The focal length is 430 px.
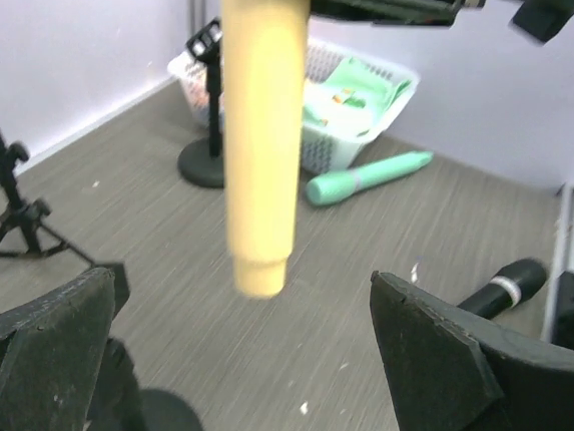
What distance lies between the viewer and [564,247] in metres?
0.63

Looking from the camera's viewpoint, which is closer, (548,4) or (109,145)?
(548,4)

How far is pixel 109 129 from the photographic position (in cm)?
70.6

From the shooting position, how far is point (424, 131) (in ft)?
2.62

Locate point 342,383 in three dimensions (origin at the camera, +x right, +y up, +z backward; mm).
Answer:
(55, -171, -441)

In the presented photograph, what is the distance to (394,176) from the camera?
68.3cm

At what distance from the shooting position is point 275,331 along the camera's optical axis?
0.47 m

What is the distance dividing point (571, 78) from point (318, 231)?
42.5cm

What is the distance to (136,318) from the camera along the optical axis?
0.46 metres

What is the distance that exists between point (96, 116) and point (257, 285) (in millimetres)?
641

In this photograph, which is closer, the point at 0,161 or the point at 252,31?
the point at 252,31

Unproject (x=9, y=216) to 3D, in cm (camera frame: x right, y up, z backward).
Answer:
(-29.3, 0.0, -43.0)

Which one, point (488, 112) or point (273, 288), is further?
point (488, 112)

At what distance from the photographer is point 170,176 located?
0.64m

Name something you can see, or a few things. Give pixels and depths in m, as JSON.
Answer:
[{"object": "teal microphone", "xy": [370, 176], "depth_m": 0.649}]

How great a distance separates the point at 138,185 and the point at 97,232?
102 mm

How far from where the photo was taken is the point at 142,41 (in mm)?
769

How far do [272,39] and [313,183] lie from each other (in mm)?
458
